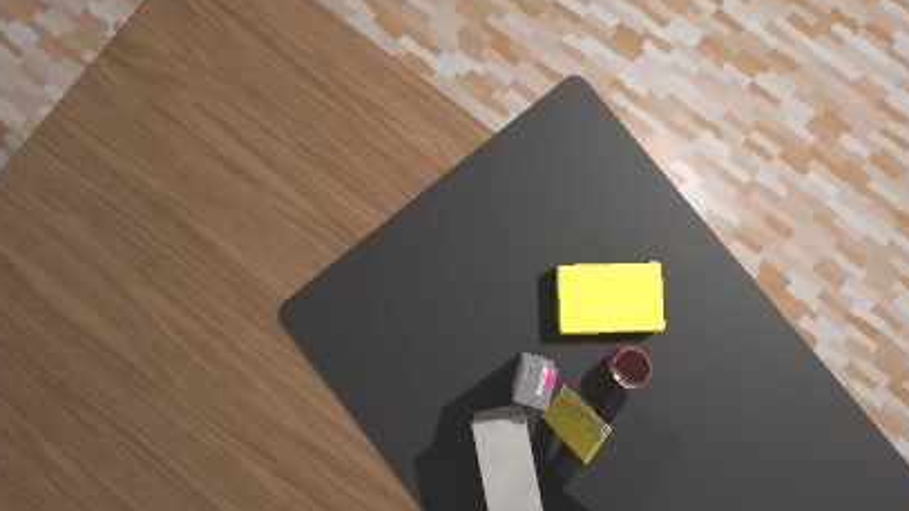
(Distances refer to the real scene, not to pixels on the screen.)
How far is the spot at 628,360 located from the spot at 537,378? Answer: About 12.9 centimetres
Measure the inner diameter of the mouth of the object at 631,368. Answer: About 3.6 centimetres
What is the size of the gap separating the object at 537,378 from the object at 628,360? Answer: About 5.9 centimetres
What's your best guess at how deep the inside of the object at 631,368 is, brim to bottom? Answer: About 3.2 centimetres
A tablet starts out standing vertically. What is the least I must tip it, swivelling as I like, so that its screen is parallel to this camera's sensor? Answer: About 85 deg
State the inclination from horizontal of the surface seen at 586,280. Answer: About 0 deg
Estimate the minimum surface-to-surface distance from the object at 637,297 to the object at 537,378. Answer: About 3.1 centimetres
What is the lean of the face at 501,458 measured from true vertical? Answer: About 90 deg
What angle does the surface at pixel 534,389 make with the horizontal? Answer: About 0 deg
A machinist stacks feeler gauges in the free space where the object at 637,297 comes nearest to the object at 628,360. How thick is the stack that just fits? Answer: About 1.6 centimetres
